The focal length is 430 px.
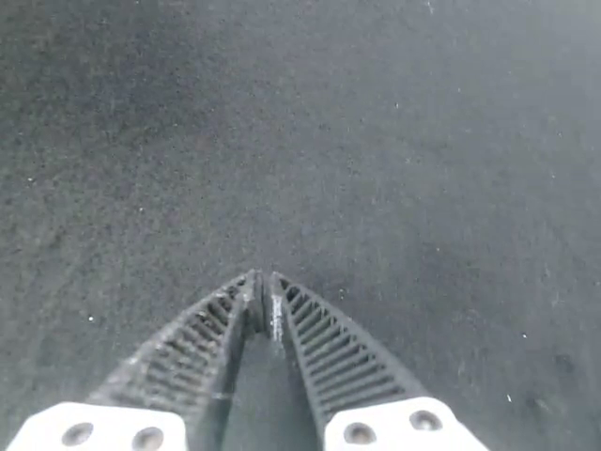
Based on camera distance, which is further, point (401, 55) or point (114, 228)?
point (401, 55)

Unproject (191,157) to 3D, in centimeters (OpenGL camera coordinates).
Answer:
(-4.6, 2.8, -18.7)

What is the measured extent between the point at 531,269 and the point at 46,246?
21.6 centimetres

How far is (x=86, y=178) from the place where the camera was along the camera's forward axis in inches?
6.75

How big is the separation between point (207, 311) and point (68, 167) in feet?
0.331

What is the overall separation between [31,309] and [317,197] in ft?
0.394

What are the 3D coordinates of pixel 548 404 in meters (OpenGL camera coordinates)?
(0.111, -0.081, -0.187)

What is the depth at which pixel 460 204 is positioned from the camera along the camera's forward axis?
0.216 meters

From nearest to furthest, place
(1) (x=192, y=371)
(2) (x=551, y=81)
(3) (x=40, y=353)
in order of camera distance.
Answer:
(1) (x=192, y=371)
(3) (x=40, y=353)
(2) (x=551, y=81)

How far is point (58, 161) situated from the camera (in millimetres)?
171

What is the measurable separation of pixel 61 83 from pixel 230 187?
8.5cm

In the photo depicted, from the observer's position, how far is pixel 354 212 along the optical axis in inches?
7.82

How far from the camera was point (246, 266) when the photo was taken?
175mm

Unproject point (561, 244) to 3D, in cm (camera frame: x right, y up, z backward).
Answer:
(13.8, -1.3, -22.3)

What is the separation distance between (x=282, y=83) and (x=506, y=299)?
0.496ft

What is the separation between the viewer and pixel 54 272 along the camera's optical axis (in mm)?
156

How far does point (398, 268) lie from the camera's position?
193 millimetres

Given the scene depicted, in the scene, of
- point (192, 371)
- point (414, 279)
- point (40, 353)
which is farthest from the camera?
point (414, 279)

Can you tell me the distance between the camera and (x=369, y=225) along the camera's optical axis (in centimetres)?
19.8

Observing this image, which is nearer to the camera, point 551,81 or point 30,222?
point 30,222

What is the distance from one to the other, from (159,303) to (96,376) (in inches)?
1.24

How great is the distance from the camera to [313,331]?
105mm

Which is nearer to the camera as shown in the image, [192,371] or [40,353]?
[192,371]
